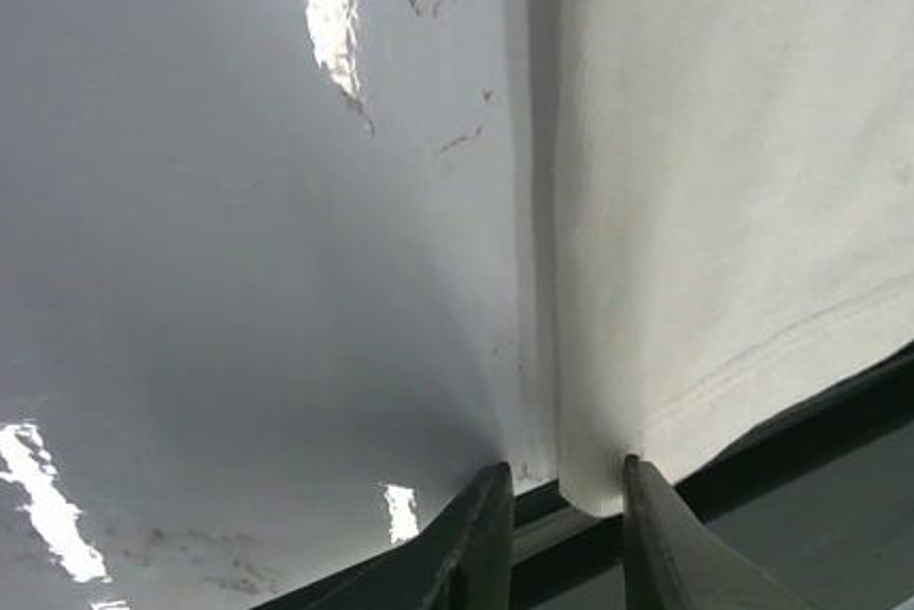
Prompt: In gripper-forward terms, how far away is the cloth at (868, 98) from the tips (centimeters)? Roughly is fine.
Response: ~4 cm

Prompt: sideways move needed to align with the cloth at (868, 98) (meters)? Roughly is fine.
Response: right: 0.05 m

